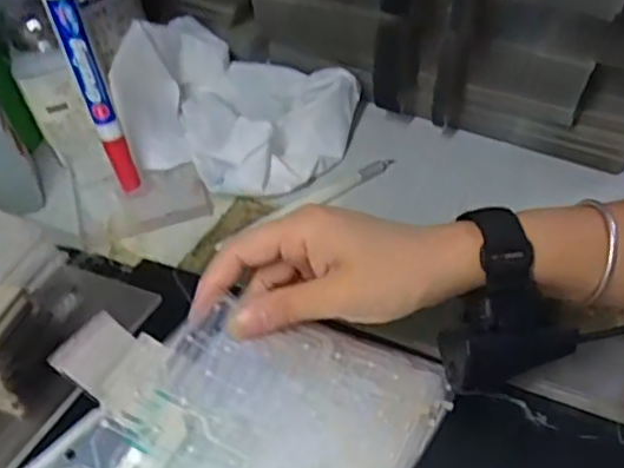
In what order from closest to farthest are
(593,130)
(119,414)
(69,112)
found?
(119,414) < (593,130) < (69,112)

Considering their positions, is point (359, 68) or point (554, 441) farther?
point (359, 68)

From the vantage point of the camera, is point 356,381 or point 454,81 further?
point 454,81

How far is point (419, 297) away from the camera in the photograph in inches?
13.09

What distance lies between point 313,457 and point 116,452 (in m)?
0.090

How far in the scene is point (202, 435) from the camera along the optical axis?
1.058ft

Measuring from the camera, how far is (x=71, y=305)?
1.417ft

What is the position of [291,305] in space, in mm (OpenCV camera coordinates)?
(-9, 37, 342)

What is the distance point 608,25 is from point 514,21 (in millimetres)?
61

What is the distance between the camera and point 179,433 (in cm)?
32.1

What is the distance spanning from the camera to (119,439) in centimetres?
31.2

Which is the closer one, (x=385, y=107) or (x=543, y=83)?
(x=543, y=83)

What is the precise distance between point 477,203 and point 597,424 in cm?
24.5

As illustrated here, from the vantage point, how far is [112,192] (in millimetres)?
499

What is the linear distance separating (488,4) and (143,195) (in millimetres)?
270

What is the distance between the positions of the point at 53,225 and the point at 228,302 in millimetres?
197

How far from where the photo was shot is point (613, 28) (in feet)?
1.264

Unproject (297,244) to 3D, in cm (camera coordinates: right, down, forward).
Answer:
(-0.6, 0.6, 33.5)

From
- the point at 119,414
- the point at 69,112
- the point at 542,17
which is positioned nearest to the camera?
the point at 119,414

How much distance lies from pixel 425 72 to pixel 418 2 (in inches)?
3.02

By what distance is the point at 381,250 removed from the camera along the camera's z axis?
33.7 centimetres

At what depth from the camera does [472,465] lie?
31.9 centimetres

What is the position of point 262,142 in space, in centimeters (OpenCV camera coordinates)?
(-3.2, -6.3, 48.7)
